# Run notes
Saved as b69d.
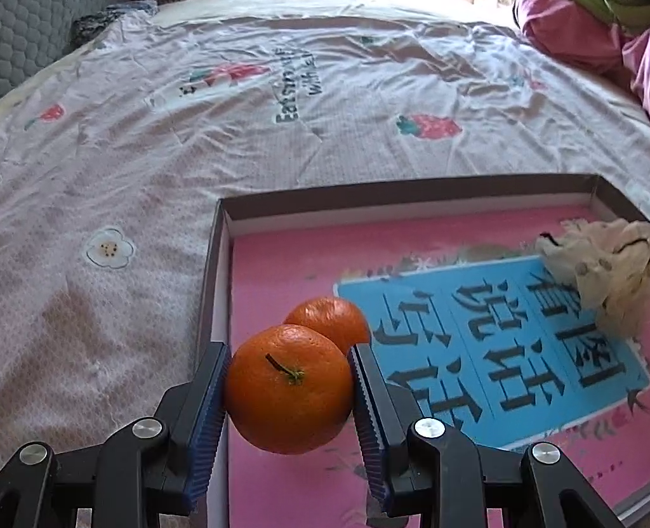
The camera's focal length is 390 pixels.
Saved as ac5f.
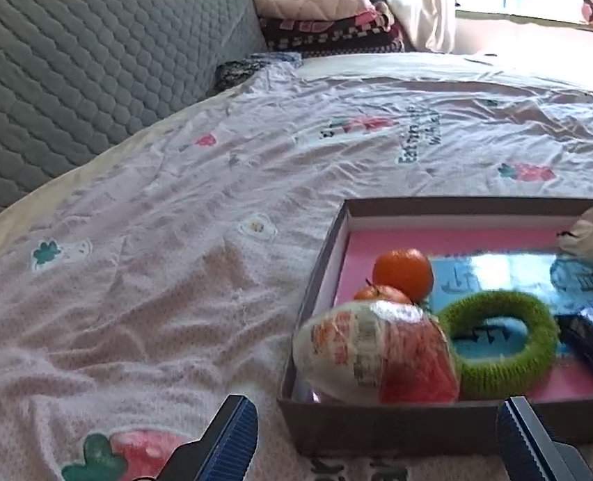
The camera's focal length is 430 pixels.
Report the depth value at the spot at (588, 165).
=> 17.8 inches
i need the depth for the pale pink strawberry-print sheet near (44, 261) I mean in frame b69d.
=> 8.2 inches
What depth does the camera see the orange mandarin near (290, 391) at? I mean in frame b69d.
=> 3.8 inches
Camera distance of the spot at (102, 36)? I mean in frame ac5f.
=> 32.0 inches
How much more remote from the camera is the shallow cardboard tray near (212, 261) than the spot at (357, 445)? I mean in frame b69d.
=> 1.8 inches
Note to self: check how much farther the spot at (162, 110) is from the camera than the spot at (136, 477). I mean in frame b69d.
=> 12.4 inches
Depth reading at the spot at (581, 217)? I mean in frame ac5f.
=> 11.7 inches
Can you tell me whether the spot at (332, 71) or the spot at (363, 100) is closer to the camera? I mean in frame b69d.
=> the spot at (363, 100)
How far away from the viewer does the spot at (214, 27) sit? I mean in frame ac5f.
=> 51.5 inches
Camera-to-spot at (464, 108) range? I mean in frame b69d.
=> 16.3 inches
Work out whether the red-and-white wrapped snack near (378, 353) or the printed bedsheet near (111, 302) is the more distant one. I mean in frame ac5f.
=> the printed bedsheet
